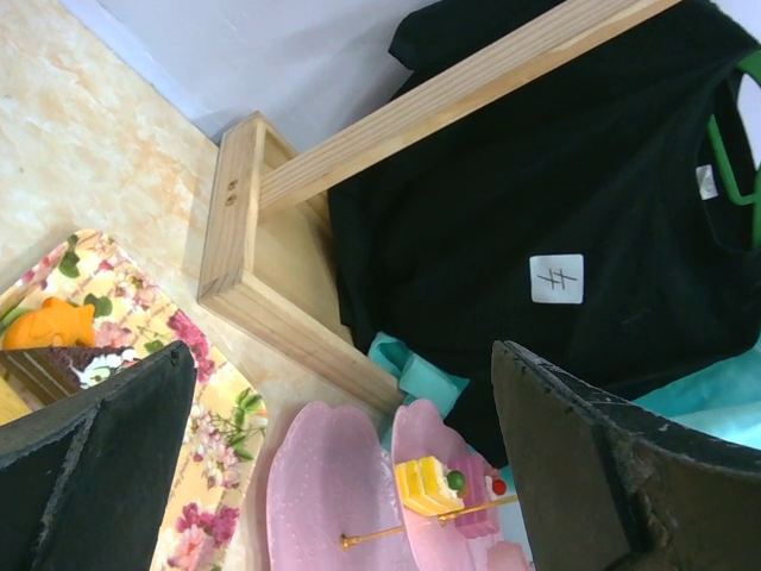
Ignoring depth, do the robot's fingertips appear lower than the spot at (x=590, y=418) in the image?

No.

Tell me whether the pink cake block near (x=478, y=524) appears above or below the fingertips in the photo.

In the photo, the pink cake block near (x=478, y=524) is below the fingertips.

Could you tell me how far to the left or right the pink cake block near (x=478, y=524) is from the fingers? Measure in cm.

My estimate is 12.0 centimeters right.

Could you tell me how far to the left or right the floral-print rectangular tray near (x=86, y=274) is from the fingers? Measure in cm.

My estimate is 17.5 centimeters left.

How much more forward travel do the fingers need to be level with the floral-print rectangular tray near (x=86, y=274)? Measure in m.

About 0.151 meters along the axis.

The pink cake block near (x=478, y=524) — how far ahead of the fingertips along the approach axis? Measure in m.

Something like 0.048 meters.

